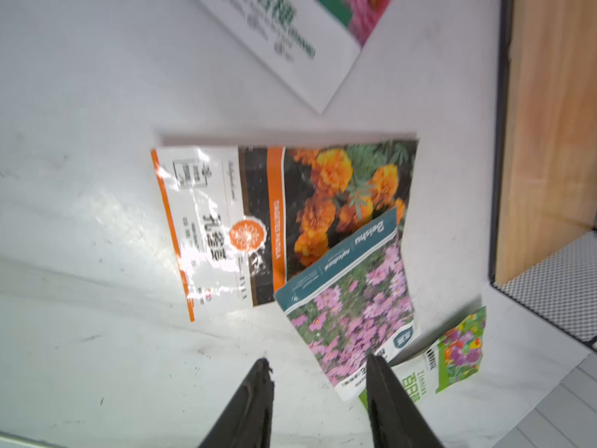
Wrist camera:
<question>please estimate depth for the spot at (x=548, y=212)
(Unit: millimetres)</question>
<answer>254 mm</answer>
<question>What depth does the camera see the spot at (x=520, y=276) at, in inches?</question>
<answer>11 in</answer>
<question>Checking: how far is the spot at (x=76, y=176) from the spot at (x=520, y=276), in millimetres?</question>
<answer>412 mm</answer>
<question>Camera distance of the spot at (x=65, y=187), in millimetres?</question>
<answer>130 mm</answer>
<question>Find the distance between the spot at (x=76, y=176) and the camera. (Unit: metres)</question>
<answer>0.13 m</answer>
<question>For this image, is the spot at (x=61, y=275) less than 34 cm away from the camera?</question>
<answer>Yes</answer>
